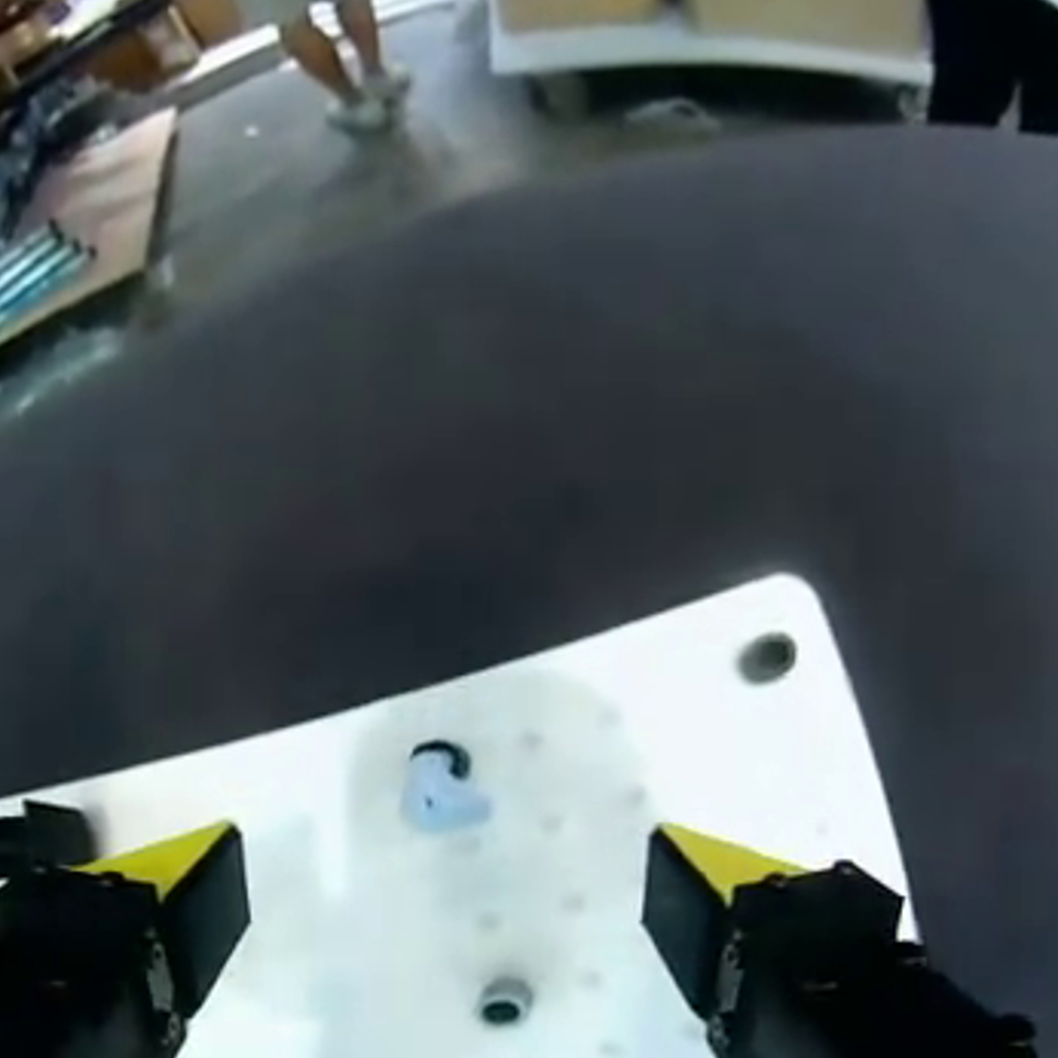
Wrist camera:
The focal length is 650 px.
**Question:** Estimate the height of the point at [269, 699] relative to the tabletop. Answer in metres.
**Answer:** 0.000 m

